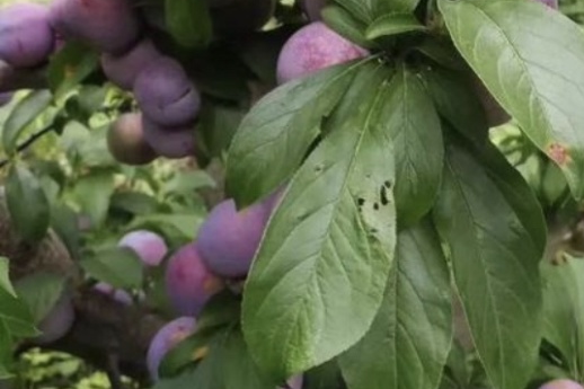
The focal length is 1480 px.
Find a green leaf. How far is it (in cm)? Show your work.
Pixel: (325, 250)
Endpoints: (280, 374), (381, 93)
Apparent span = √((381 - 280)² + (374 - 93)²) = 299 px
Real span ≈ 10.1 cm
Distance = focal length · real span / apparent span = 1480 · 10.1 / 299 = 50.0 cm
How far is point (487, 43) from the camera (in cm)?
49.0
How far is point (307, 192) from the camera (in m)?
0.509
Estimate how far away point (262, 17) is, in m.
0.673
